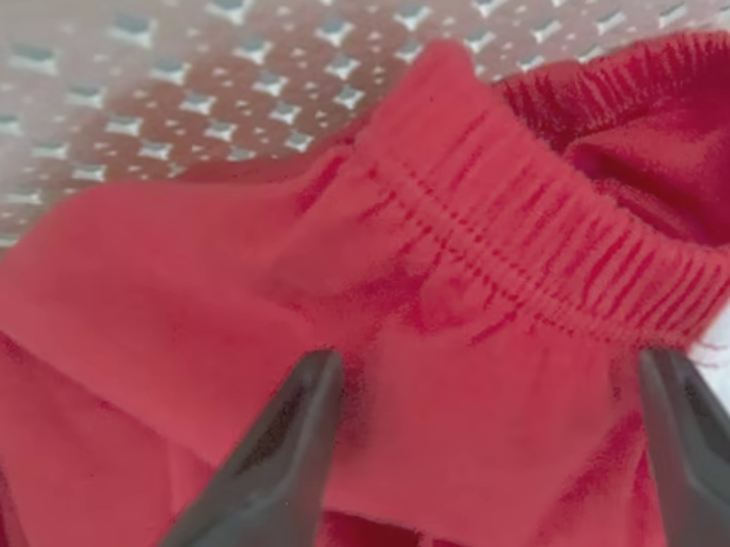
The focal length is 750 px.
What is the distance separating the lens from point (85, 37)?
0.476 feet

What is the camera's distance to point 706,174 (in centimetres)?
12.6

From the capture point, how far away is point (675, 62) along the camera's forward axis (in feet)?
0.420

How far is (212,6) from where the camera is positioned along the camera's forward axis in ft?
0.482
